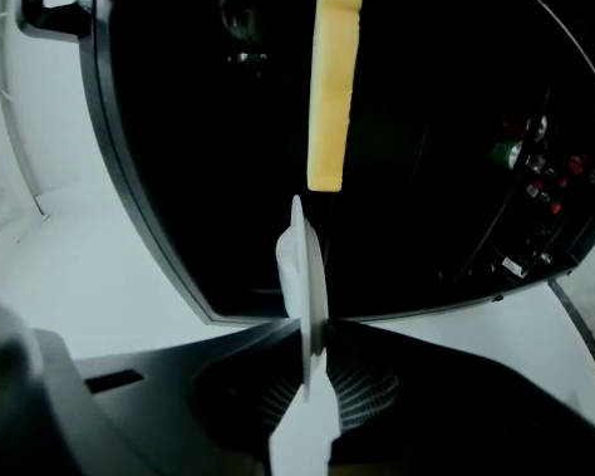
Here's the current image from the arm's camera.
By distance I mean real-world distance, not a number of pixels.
The distance of pixel [343, 138] from pixel [332, 62] is about 1.5 inches.
The distance of pixel [326, 69] from pixel [319, 161] is about 1.8 inches.
The distance of pixel [155, 240] from pixel [182, 289] is about 3.0 inches.
The estimated depth of pixel [155, 240] from the camera is 6.0 inches.
